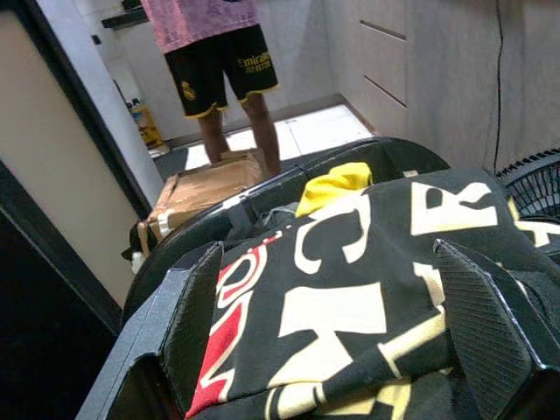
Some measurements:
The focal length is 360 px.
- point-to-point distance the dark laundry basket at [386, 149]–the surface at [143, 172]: 89.4 centimeters
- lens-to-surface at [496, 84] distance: 84.7 centimeters
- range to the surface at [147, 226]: 87.9 centimeters
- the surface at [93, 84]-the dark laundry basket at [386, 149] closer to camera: The dark laundry basket at [386, 149]
